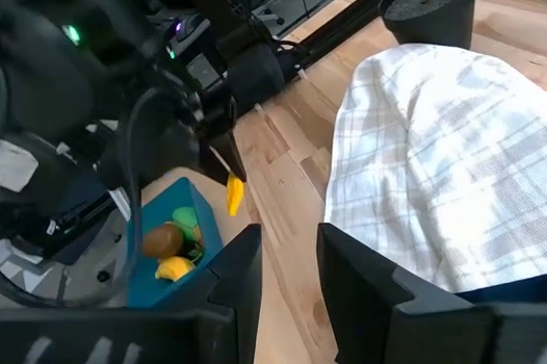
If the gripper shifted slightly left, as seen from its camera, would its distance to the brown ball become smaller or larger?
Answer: smaller
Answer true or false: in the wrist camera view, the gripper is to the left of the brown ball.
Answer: false
